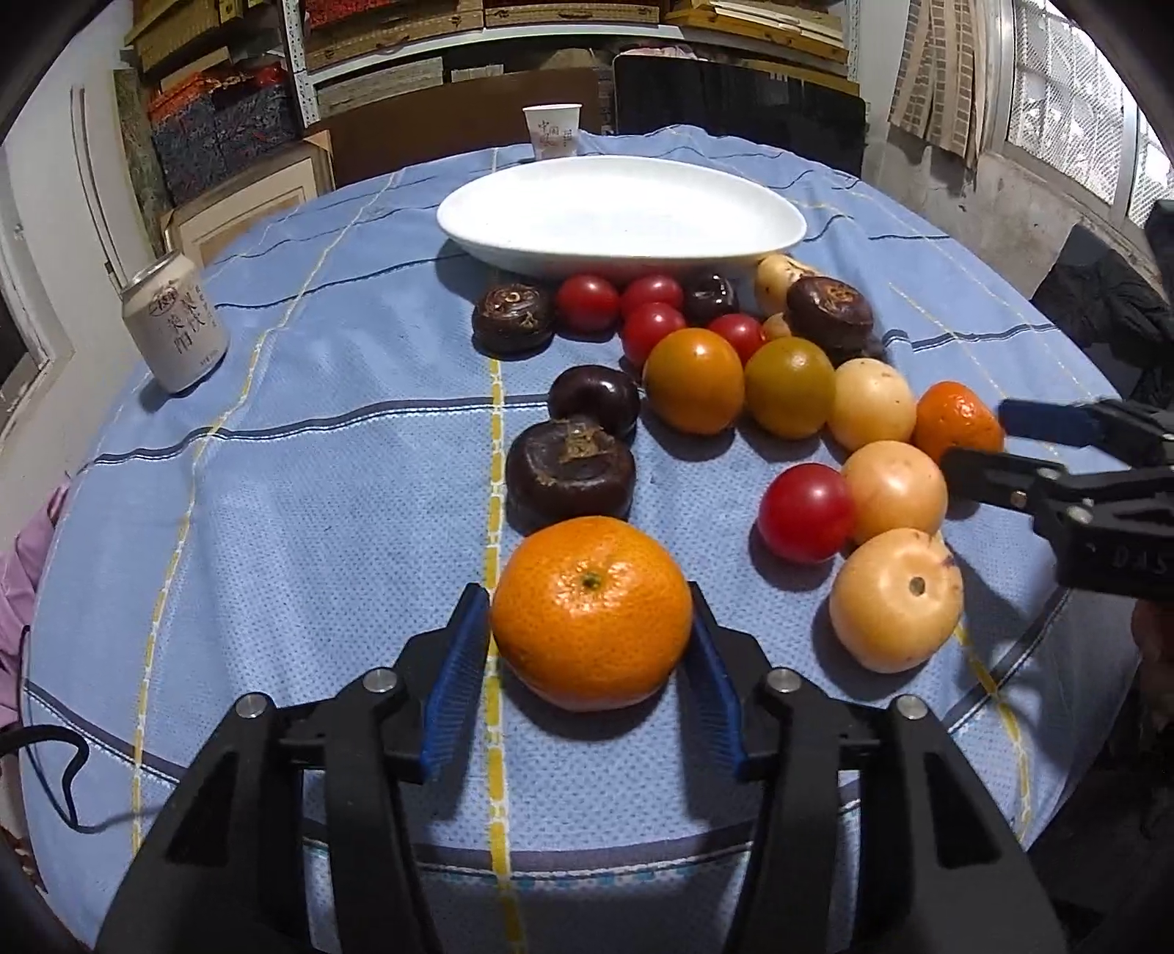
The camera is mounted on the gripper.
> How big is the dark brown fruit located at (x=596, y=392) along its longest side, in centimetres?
3.2 centimetres
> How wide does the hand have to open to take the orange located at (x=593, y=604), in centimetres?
4.3 centimetres
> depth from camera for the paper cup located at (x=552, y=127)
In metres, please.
0.423 metres
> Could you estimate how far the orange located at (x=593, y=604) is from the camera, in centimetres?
8.8 centimetres
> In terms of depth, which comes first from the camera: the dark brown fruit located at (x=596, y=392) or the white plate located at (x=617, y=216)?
the dark brown fruit
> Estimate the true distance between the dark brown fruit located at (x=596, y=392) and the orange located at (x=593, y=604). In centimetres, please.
8.5 centimetres
